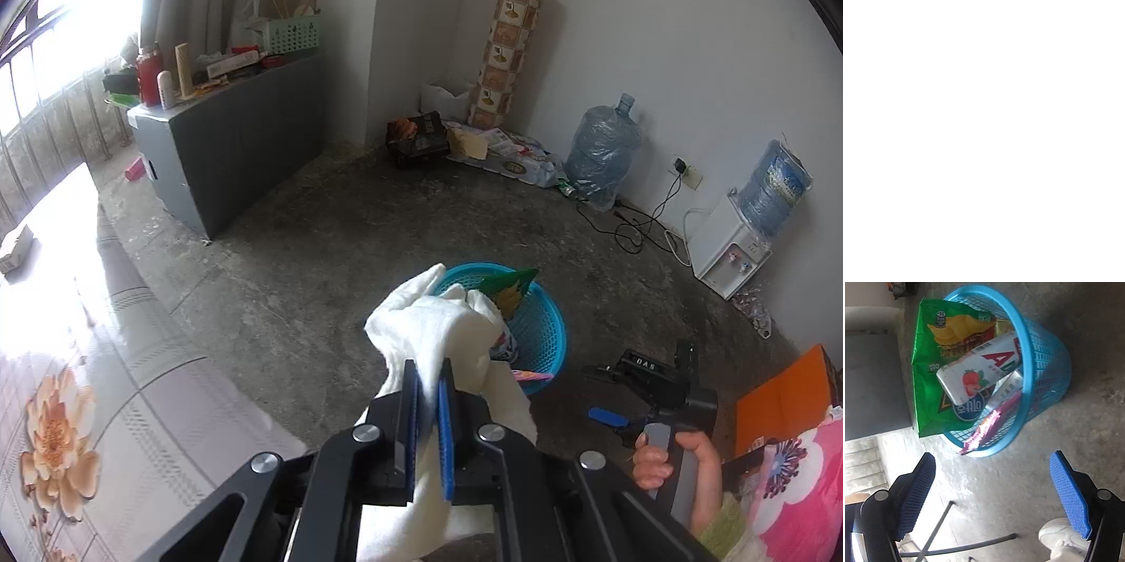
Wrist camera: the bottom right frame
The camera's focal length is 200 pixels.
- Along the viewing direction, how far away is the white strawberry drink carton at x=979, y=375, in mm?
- It's roughly 255 mm from the lens.
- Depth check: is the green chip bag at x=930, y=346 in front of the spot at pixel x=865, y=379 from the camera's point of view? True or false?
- true
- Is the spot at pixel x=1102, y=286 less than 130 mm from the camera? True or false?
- false
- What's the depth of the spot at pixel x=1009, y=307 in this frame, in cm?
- Depth: 17.6 cm.
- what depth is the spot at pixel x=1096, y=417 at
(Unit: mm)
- Roughly 327 mm.
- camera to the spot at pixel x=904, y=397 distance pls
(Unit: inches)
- 38.9 in, roughly.
